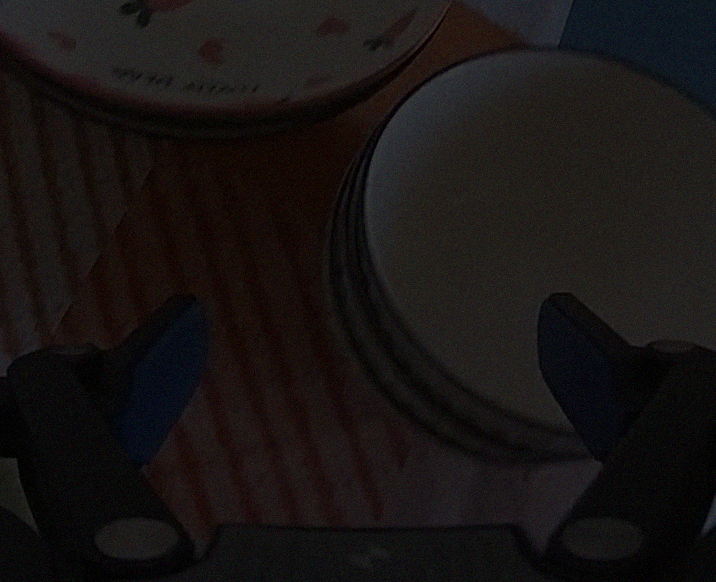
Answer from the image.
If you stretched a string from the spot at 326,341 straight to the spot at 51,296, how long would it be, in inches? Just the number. 3.7
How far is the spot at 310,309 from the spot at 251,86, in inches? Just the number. 3.1
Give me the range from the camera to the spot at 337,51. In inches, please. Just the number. 10.4
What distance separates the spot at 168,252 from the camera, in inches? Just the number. 10.5
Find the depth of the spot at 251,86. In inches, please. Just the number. 9.7
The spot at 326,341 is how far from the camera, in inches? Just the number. 10.8
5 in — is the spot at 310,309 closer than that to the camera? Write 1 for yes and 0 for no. 0
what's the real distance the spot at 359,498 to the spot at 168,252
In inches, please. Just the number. 4.1
